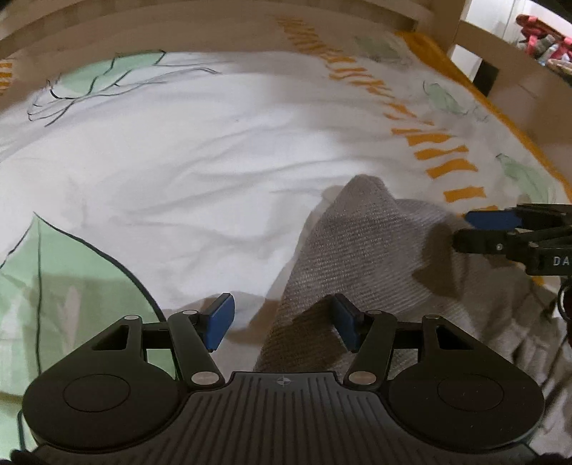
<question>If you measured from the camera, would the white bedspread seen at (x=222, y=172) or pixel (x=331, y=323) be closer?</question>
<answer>Pixel (x=331, y=323)</answer>
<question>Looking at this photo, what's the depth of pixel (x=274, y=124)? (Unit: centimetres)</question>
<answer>24.6 cm</answer>
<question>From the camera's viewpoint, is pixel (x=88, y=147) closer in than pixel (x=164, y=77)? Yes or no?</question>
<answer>Yes</answer>
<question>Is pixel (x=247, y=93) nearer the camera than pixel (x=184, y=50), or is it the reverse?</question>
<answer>Pixel (x=247, y=93)</answer>
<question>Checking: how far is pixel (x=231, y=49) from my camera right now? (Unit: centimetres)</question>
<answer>37.0 cm</answer>
